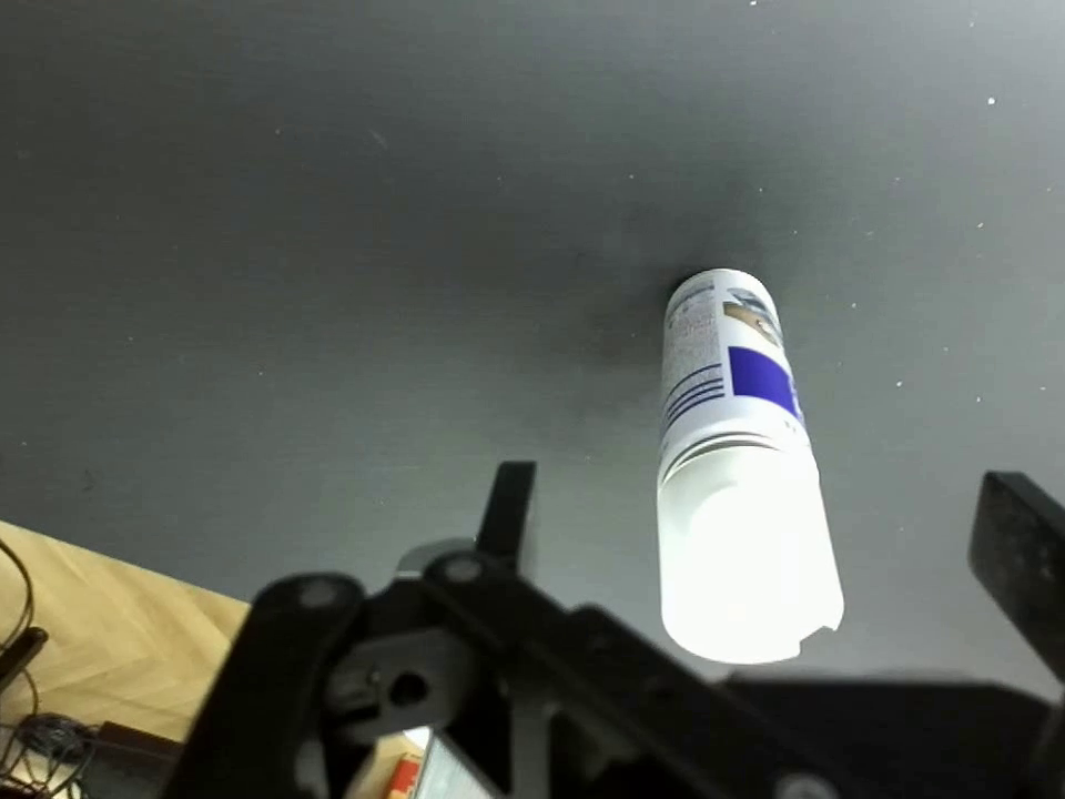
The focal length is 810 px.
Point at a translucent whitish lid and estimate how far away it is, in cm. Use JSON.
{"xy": [753, 597], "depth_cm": 27.8}
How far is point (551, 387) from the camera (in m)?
0.480
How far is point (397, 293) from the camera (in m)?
0.457
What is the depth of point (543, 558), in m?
0.546
